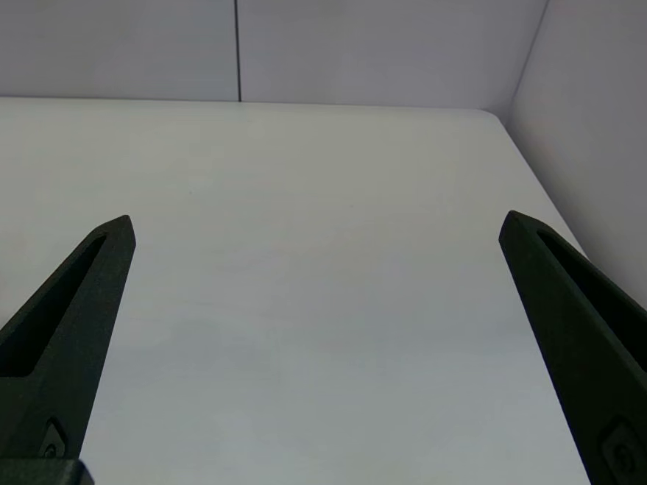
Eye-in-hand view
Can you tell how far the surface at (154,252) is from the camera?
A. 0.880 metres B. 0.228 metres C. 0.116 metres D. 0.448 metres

D

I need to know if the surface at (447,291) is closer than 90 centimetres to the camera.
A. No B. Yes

B

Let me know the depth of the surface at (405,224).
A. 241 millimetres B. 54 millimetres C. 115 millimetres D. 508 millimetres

D

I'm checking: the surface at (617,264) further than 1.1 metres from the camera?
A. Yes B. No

B

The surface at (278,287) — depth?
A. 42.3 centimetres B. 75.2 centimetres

A

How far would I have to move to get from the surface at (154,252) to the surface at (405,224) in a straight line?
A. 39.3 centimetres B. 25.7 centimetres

B

